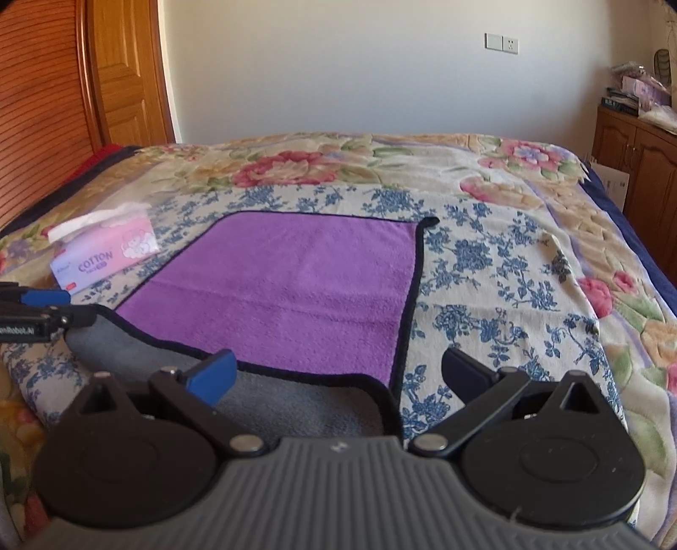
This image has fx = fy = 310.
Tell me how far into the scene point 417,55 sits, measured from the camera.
119.7 cm
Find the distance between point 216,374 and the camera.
10.4 cm
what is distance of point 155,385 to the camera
7.4 cm
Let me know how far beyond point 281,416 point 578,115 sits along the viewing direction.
93.3 cm
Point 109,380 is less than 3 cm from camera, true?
No
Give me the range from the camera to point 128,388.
7.4 cm
